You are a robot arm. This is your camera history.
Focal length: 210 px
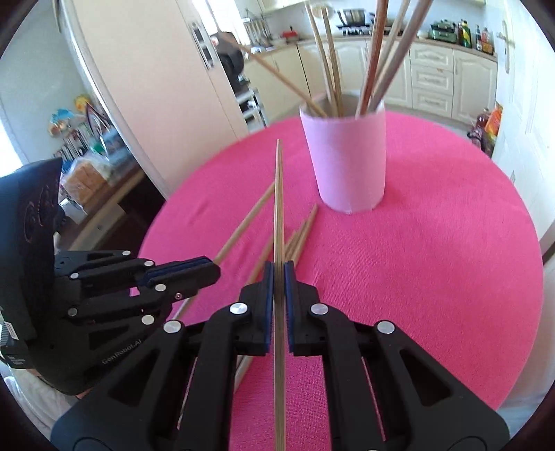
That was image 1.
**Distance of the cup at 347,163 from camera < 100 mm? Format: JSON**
{"value": false}

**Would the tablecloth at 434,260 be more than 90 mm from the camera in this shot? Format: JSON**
{"value": true}

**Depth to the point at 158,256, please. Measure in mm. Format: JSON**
{"value_mm": 264}

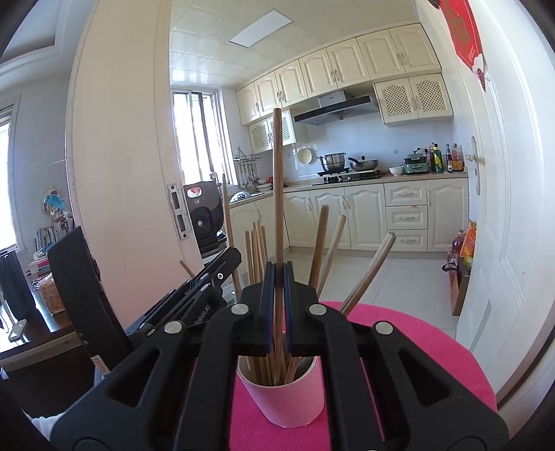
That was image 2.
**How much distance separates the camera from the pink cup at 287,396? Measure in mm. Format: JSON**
{"value_mm": 140}

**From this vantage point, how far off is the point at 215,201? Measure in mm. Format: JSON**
{"value_mm": 947}

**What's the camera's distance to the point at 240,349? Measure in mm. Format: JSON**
{"value_mm": 67}

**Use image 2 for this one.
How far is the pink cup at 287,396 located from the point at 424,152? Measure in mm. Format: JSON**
{"value_mm": 2259}

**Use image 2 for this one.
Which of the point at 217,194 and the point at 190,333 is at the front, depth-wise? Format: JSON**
{"value": "point at 190,333"}

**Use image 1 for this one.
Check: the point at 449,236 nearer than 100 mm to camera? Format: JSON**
{"value": false}

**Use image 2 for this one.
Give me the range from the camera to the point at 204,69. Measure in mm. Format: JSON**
{"value_mm": 1921}

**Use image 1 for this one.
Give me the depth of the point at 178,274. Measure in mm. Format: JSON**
{"value_mm": 135}

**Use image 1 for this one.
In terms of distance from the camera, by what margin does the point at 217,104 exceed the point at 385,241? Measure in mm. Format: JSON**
{"value_mm": 278}

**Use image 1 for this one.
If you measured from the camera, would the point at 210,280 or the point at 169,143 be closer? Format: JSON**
{"value": "point at 210,280"}

